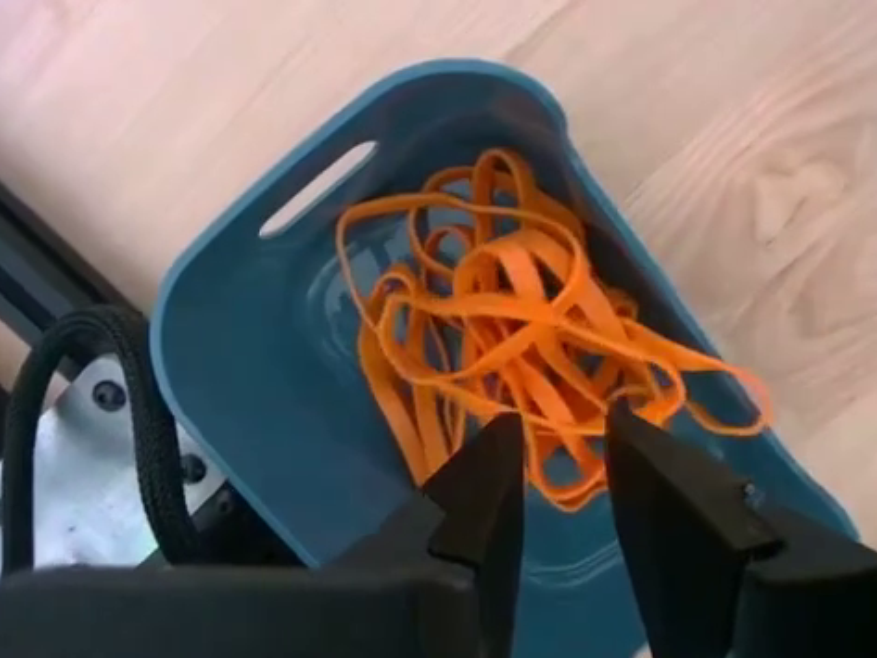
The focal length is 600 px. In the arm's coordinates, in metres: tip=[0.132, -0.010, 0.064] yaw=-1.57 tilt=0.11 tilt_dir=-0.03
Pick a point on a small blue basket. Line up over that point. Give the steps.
Small blue basket: at (253, 317)
Where the gripper would land: (544, 376)
Gap right in the image ≈ -0.075 m
Gap up in the image ≈ 0.013 m
Image right, in the arm's axes = (cos(yaw), sin(yaw)) = (cos(-1.57), sin(-1.57)) = (0.001, -1.000)
Image up, in the arm's axes = (-sin(yaw), cos(yaw)) = (1.000, 0.001)
Move = gap right * image right + gap up * image up = -0.075 * (0.001, -1.000) + 0.013 * (1.000, 0.001) = (0.013, 0.075) m
New position = tip + move = (0.132, -0.010) + (0.013, 0.075) = (0.145, 0.065) m
Distance to move = sqrt(0.013^2 + 0.075^2) = 0.076 m
Lined up already (within 0.02 m)? 0.076 >= 0.02, so no
